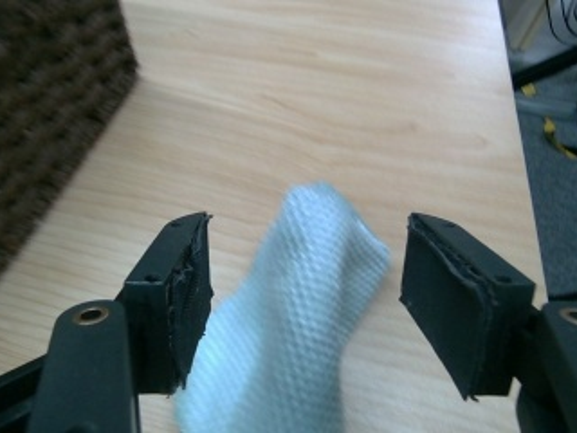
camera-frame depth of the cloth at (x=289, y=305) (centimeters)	14.1
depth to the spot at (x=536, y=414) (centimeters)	6.4
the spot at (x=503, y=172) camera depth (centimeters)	22.6
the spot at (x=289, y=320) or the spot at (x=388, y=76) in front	spot at (x=289, y=320)
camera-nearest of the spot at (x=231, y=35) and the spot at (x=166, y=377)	spot at (x=166, y=377)
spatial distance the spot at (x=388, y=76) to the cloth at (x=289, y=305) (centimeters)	19.7
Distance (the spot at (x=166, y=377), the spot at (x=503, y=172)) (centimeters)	21.9
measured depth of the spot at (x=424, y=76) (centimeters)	27.6
